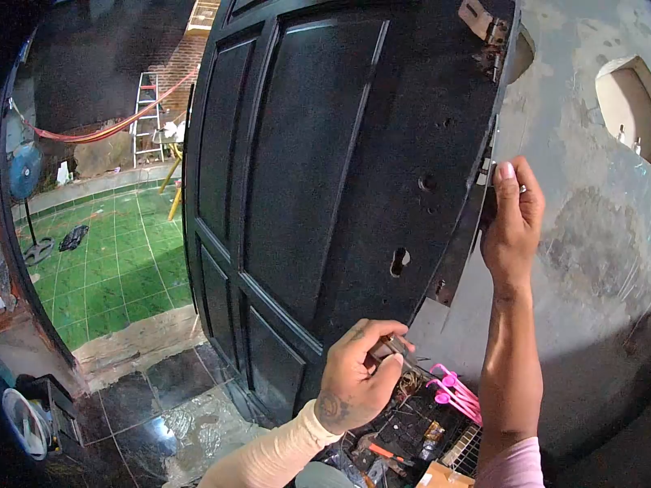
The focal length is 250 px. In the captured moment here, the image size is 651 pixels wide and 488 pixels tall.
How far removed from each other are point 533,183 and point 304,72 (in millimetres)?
328

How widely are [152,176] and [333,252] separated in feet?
10.298

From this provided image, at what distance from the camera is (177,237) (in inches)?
74.53

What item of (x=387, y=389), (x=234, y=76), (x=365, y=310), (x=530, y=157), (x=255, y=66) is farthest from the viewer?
(x=530, y=157)

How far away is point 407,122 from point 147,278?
1.761m

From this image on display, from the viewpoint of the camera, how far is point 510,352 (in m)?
0.204

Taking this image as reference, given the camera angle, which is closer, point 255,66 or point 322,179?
point 322,179

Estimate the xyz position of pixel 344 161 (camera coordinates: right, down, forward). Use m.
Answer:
(0.022, -0.102, 0.296)

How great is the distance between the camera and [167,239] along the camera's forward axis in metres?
1.815

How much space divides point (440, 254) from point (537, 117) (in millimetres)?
837

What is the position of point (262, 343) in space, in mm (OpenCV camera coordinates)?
(-174, 264, 618)

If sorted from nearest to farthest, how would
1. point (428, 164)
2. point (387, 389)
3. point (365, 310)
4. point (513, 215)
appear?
point (513, 215)
point (387, 389)
point (428, 164)
point (365, 310)

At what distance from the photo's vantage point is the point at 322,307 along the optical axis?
15.41 inches

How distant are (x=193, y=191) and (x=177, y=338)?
78.8cm

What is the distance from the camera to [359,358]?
0.708 feet

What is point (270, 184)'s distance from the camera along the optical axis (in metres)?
0.419

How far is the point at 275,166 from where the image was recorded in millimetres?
398

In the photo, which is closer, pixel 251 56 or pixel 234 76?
pixel 251 56

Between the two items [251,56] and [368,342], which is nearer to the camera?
[368,342]

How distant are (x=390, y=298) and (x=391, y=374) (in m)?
0.100

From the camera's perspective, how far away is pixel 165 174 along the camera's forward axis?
2505 millimetres

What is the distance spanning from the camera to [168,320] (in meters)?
1.112

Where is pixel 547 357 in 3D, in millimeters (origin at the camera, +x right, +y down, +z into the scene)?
(913, 482, 656)
